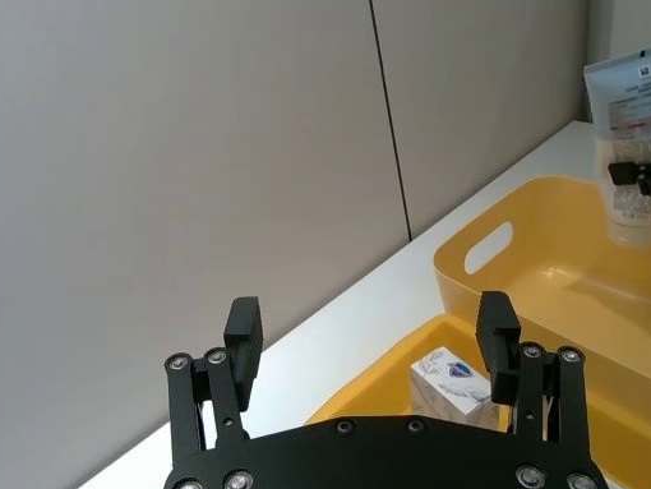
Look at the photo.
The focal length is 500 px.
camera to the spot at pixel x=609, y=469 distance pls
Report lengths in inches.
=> 14.3 inches
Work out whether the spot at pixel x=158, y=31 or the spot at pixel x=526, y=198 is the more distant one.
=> the spot at pixel x=526, y=198
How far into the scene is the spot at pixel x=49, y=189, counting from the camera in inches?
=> 14.6 inches
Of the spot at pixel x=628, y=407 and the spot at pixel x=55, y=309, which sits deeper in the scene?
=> the spot at pixel x=55, y=309
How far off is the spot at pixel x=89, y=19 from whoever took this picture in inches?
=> 13.8 inches
